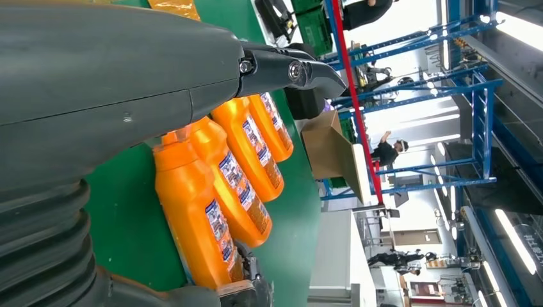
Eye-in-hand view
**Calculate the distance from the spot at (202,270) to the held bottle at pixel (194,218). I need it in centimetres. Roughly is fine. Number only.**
8

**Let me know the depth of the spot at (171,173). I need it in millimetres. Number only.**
335

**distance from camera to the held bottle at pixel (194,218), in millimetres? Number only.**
348

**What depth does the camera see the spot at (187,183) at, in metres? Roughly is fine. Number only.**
0.34

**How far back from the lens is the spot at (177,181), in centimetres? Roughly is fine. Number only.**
33

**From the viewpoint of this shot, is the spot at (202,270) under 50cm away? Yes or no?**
yes

